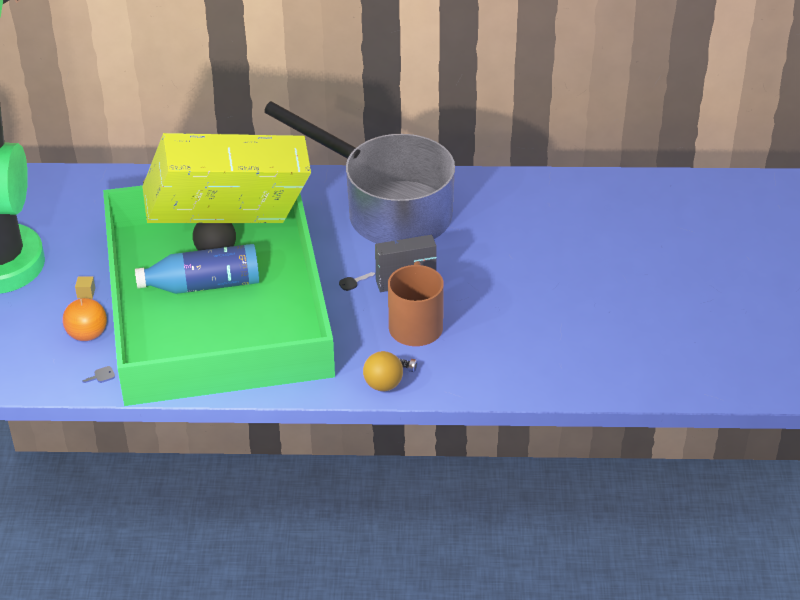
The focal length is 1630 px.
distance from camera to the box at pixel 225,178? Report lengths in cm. Maybe 236 centimetres.
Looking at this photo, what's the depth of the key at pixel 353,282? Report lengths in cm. That's 248 centimetres.
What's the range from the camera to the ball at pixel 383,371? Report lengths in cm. I'd say 227 centimetres.
